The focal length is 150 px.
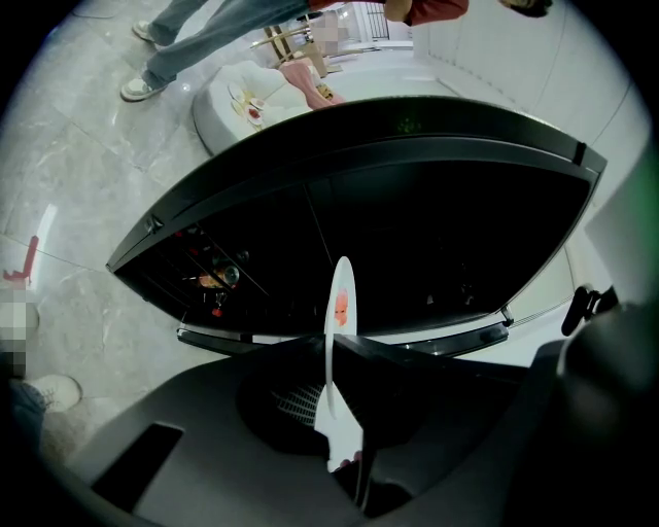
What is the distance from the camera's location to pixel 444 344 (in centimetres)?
25.0

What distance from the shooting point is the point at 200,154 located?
59.2cm

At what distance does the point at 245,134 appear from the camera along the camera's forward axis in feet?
1.96

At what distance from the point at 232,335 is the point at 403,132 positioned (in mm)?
532

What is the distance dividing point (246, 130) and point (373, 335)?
39.59 inches

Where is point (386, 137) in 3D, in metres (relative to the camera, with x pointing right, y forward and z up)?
(0.029, 0.063, 0.062)

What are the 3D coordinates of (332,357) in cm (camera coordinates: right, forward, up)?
(0.2, 9.4, -6.4)

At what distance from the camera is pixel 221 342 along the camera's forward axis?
1.191 ft

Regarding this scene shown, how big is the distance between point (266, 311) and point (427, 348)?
1.277 ft

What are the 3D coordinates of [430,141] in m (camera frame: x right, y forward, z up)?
(0.054, 0.061, 0.063)

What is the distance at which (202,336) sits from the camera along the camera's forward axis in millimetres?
390

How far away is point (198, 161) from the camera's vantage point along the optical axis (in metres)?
0.59

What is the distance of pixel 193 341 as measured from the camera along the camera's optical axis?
387mm

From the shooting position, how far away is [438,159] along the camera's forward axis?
0.221 feet

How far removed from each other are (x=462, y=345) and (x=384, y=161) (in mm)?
370

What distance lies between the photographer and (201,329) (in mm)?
414
